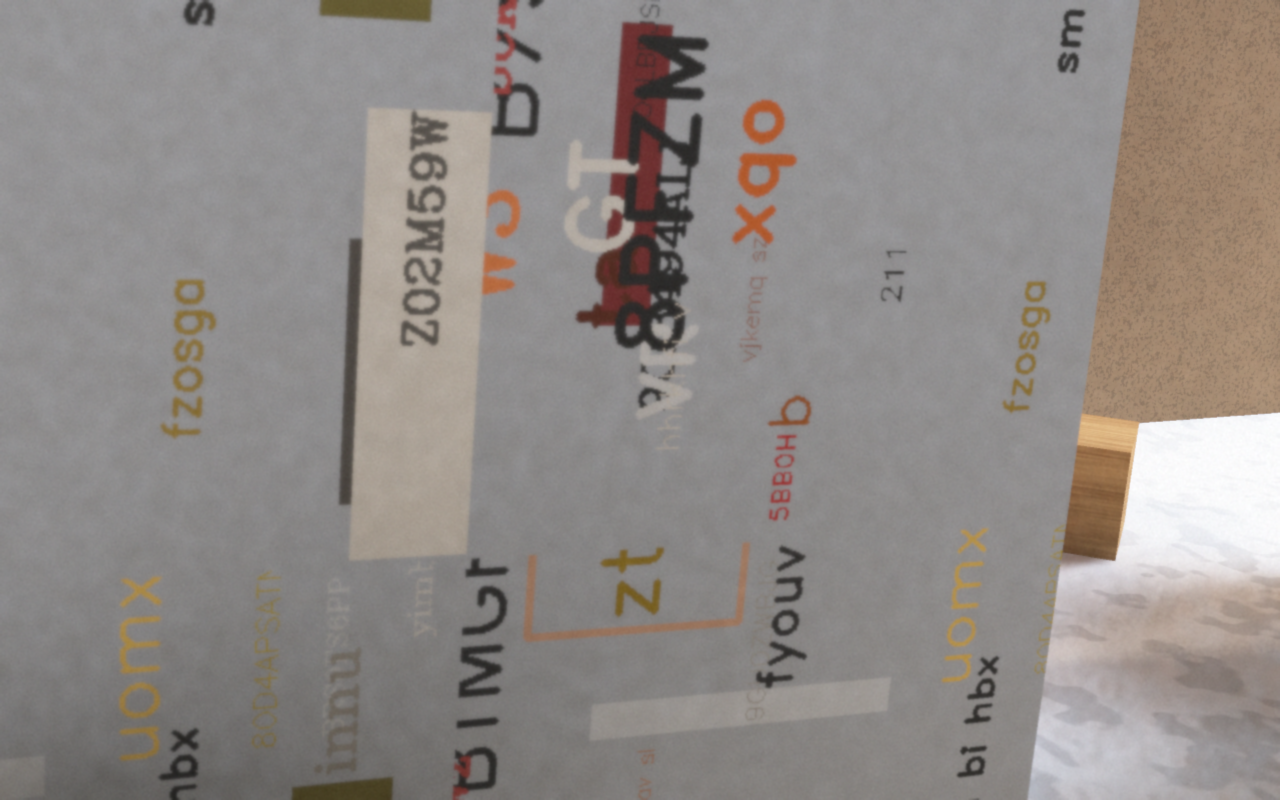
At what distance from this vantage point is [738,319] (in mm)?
181

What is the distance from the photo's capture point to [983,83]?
7.26 inches

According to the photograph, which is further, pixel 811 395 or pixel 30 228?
pixel 811 395

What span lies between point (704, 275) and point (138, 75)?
5.6cm

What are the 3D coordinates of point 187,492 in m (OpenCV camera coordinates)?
(-0.040, 0.008, 0.164)

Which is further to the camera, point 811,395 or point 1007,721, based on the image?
point 1007,721

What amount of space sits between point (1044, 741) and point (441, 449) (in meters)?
0.109

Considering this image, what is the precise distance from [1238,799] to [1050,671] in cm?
4.1

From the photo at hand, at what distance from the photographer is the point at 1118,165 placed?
0.399m

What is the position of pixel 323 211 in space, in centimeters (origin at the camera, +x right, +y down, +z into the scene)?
(-2.8, -1.6, 16.2)

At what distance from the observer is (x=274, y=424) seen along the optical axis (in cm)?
16.5

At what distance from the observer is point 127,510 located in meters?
0.162

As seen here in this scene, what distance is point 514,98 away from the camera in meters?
0.166

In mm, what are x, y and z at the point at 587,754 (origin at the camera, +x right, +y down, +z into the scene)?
(-5, 36, 187)

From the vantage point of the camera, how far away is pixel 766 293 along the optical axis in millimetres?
181

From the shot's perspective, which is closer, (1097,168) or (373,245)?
(373,245)

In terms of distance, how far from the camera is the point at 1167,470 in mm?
383

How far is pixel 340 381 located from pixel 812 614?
57 millimetres

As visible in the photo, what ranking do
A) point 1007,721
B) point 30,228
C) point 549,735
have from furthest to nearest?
point 1007,721, point 549,735, point 30,228

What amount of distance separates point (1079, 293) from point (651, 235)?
5.0 cm

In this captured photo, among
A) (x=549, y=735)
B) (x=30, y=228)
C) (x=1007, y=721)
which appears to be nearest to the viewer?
(x=30, y=228)

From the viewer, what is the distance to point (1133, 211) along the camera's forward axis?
40.4cm
